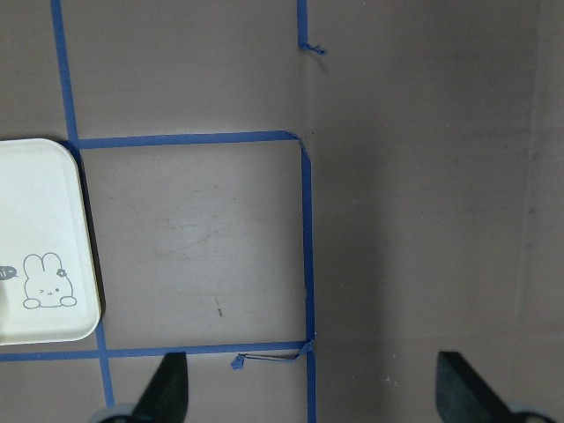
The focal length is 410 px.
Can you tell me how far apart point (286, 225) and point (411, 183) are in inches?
5.53

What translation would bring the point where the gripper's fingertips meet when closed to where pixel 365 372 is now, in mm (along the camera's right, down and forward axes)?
(82, 132, 321)

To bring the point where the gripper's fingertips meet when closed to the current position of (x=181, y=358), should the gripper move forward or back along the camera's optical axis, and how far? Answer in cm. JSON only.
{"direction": "back", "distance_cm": 2.1}

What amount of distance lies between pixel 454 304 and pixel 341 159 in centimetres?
21.3

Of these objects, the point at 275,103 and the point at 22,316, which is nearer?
the point at 275,103

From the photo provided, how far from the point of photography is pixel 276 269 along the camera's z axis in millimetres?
452

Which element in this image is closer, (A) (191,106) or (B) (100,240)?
(A) (191,106)

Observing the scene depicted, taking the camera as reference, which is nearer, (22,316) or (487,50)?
(487,50)

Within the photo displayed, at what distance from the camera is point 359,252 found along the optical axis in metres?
0.451

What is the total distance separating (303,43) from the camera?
404mm

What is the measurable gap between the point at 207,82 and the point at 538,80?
0.339 metres

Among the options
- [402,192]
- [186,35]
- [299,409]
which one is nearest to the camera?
[186,35]

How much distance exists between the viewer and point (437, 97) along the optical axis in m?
0.418

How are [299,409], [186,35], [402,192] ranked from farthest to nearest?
[299,409]
[402,192]
[186,35]

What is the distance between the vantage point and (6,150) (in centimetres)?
41.8

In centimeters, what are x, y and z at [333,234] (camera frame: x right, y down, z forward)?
(5.2, 2.6, 44.6)

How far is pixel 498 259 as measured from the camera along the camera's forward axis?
45.7 centimetres

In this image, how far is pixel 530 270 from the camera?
461 millimetres

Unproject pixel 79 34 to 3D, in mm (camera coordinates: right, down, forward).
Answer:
(-202, -173, 398)

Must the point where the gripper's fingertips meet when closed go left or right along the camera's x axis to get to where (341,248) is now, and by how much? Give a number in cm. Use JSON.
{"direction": "right", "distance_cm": 5.0}

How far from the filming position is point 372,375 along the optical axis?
0.483 meters

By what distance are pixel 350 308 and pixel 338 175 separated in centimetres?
15.3

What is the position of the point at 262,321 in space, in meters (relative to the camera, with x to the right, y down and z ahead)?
(-0.027, 0.126, 0.465)

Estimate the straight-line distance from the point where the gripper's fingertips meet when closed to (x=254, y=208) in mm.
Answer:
287

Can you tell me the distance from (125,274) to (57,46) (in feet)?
0.795

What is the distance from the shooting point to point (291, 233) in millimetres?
444

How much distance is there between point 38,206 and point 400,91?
15.65 inches
